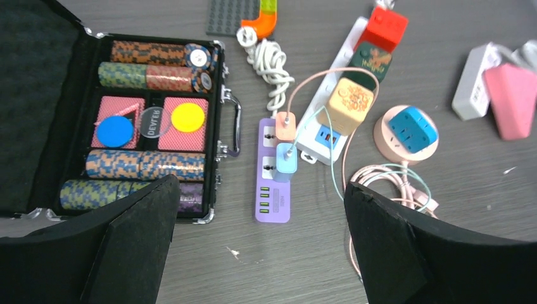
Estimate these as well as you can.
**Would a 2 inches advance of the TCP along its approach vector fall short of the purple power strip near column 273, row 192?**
yep

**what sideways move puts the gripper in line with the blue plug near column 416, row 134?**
right by 8.8 inches

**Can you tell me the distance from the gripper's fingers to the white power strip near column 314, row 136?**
11.4 inches

